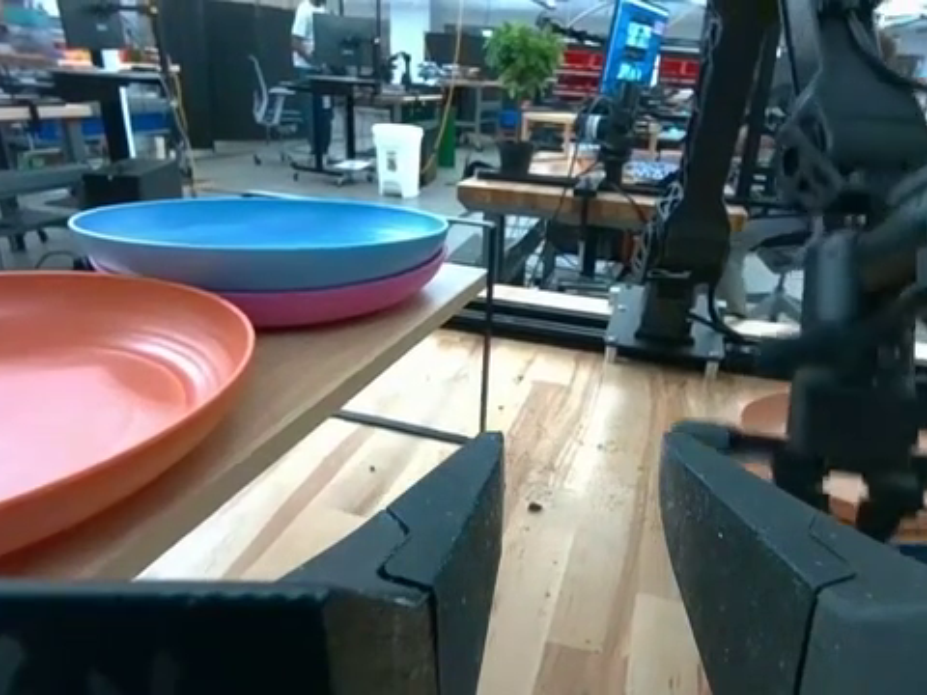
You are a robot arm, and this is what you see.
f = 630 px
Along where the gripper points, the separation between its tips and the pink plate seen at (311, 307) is 7.6 inches.
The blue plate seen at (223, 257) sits 9.1 inches from the gripper's fingertips.
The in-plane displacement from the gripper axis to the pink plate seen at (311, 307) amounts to 4.6 inches to the left and 1.0 inches down.
